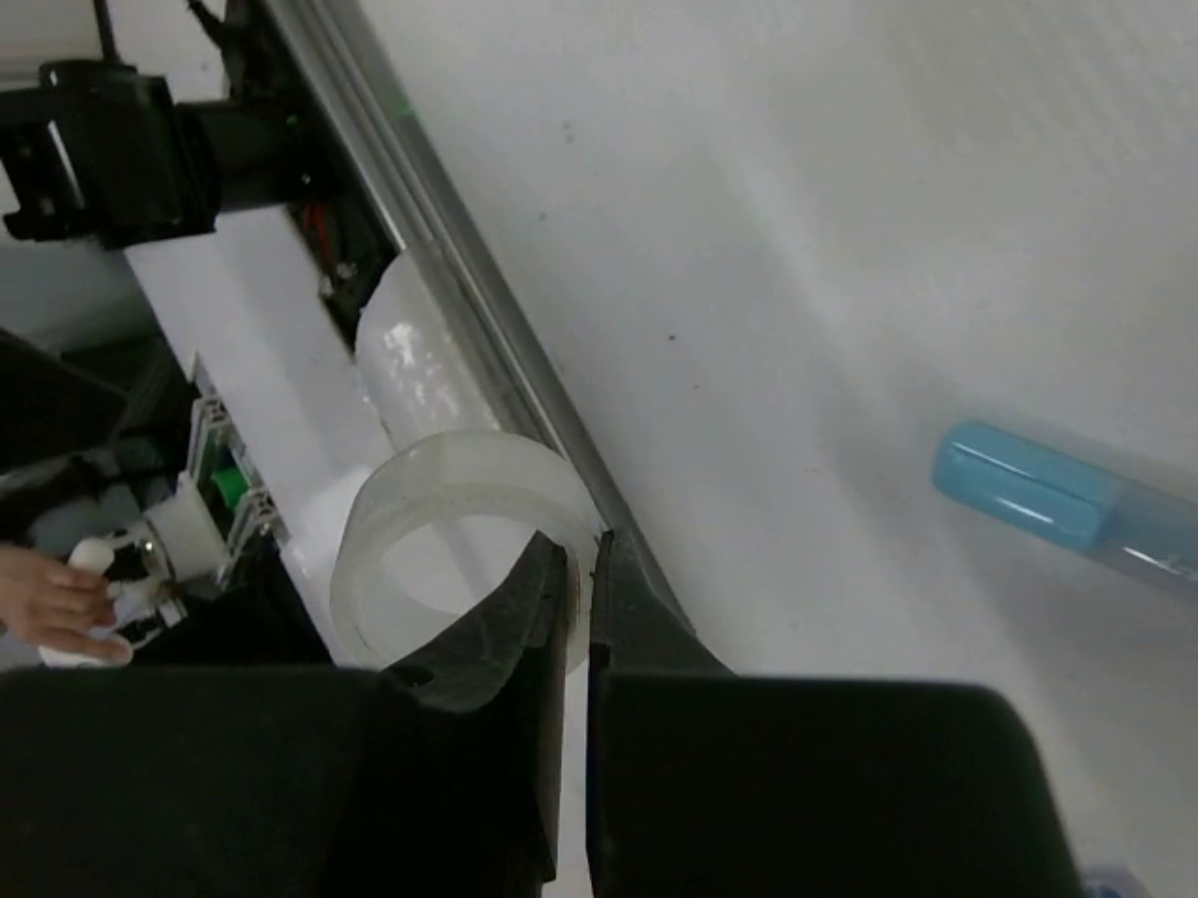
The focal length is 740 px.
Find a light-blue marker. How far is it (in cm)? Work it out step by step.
Location: (1125, 524)
Endpoints: (1059, 543), (1090, 467)
Span in pixels = sqrt((1090 - 1059)**2 + (543 - 467)**2) = 82 px
Actual span ~ 2.2 cm
Depth = focal length * actual span / span in pixels = 740 * 2.2 / 82 = 19.9 cm
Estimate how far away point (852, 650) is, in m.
0.280
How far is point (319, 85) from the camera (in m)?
0.410
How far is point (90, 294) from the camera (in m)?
2.595
